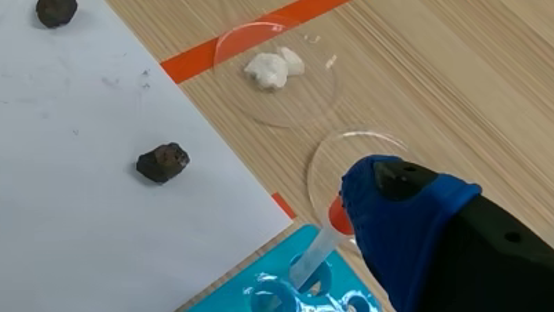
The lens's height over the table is 0.286 m.
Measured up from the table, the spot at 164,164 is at 0.018 m.
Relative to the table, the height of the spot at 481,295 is 0.213 m.
